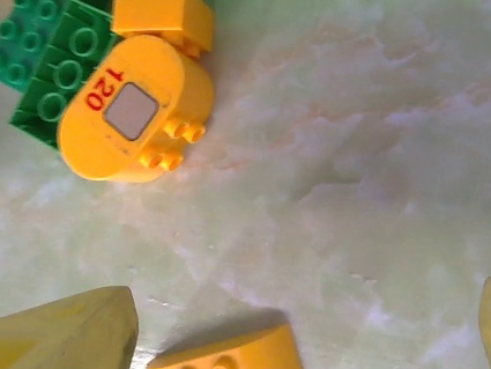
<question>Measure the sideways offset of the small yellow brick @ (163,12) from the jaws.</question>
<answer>Maybe 5.6 centimetres left.</answer>
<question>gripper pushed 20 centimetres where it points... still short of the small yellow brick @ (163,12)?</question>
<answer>Nope</answer>
